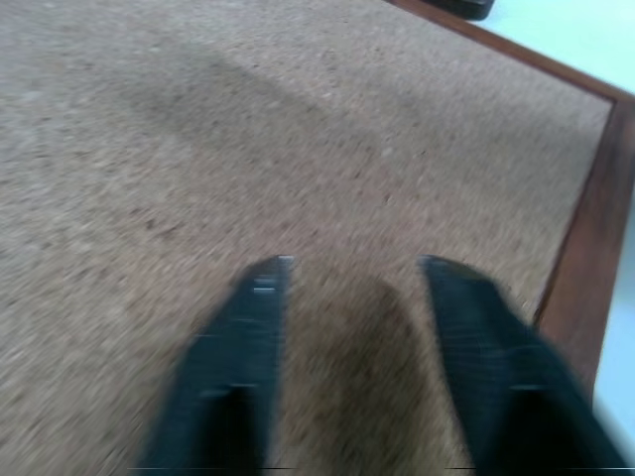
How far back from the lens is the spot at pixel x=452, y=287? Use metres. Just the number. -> 0.099
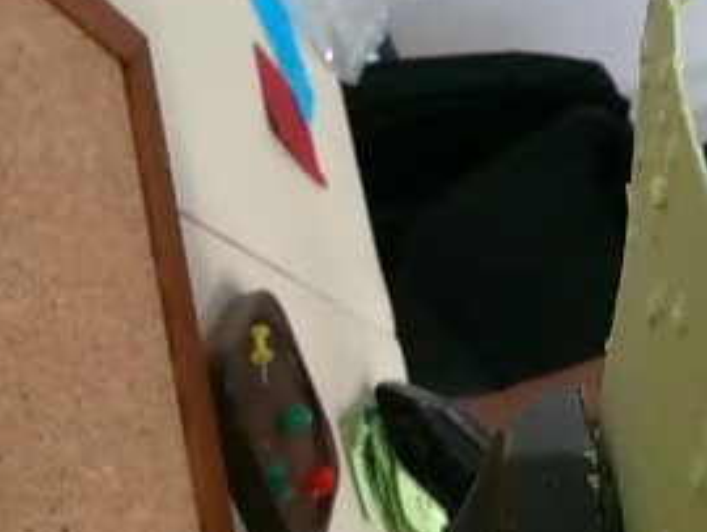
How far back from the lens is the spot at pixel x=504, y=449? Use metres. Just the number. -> 0.078
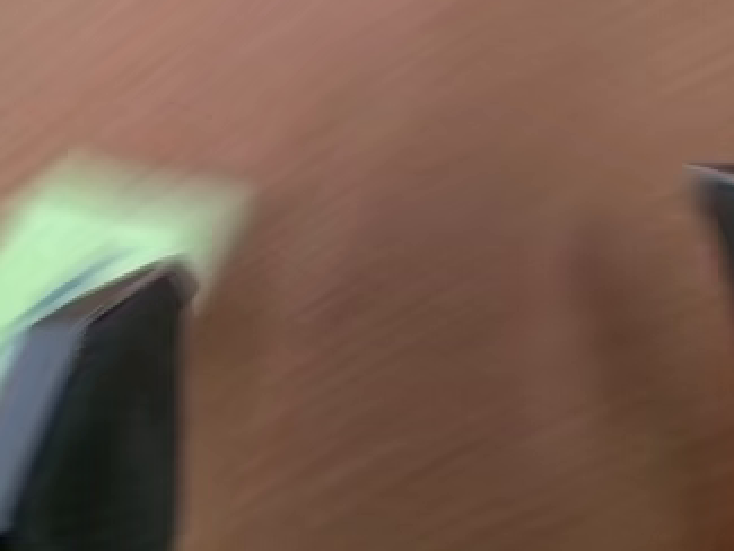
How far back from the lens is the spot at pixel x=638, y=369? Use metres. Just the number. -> 0.155
